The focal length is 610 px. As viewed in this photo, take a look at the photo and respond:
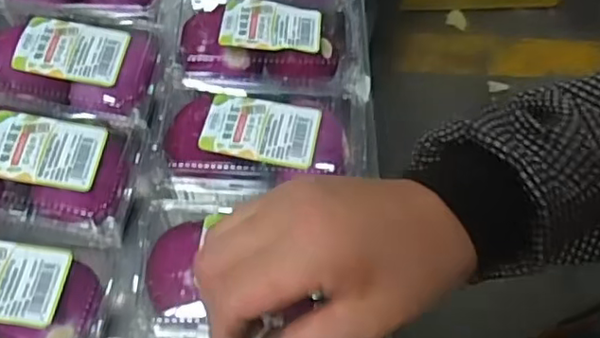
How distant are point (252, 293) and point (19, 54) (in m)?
0.361

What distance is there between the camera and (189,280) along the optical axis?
0.424 metres

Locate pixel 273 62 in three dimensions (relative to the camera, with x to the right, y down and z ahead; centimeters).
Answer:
(-2.4, -9.3, 52.5)

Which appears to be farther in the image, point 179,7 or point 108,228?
point 179,7

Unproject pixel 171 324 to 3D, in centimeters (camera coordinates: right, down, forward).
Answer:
(-8.8, 10.4, 41.6)

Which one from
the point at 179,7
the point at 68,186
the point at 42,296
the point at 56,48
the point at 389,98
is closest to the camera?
the point at 42,296

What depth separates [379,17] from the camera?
1428 millimetres

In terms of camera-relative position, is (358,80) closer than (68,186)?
No

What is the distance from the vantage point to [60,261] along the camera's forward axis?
42.3 cm

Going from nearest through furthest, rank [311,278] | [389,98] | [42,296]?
[311,278] → [42,296] → [389,98]

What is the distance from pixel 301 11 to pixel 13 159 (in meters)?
0.274

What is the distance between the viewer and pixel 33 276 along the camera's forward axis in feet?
1.361

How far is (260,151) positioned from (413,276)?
9.20 inches

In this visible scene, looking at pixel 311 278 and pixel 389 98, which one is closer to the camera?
pixel 311 278

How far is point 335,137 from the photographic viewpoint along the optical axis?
50.4 cm

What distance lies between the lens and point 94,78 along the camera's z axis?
1.624 feet

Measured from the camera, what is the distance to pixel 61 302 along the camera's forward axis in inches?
16.93

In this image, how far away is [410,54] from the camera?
149.0 cm

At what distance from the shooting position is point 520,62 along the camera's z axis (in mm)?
1540

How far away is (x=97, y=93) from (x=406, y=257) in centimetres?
34.0

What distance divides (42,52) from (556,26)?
1.507m

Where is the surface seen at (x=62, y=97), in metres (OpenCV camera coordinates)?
(-0.199, -0.061, 0.499)

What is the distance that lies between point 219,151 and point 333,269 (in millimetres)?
247
